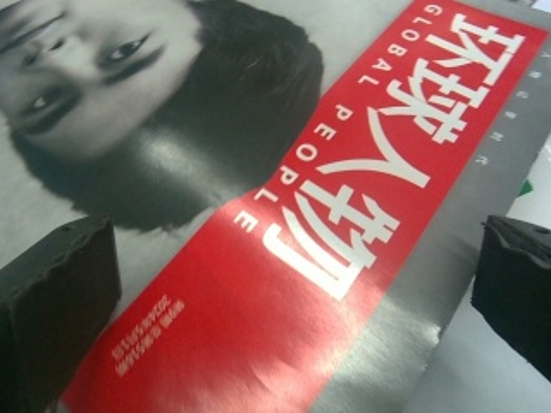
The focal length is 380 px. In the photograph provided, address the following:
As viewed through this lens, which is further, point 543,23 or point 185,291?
point 543,23

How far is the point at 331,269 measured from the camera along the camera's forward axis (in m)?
0.087

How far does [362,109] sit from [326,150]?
1.9cm

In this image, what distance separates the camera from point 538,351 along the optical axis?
2.84 inches

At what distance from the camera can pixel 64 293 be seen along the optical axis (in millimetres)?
65

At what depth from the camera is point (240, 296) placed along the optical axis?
0.084 meters

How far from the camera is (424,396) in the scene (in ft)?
0.371

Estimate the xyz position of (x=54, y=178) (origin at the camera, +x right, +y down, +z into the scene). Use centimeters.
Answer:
(-6.1, -0.8, 10.1)

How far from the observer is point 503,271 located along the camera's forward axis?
0.076 m

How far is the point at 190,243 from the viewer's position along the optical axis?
0.091m

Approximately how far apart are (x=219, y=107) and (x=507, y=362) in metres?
0.118

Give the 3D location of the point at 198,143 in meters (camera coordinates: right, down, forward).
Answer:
(-0.022, -0.018, 0.105)

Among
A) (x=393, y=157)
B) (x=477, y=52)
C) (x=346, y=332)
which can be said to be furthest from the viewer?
(x=477, y=52)

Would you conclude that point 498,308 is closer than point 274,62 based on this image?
Yes

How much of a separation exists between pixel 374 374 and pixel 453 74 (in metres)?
0.093

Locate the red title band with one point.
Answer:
(329, 224)

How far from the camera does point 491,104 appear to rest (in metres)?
0.110
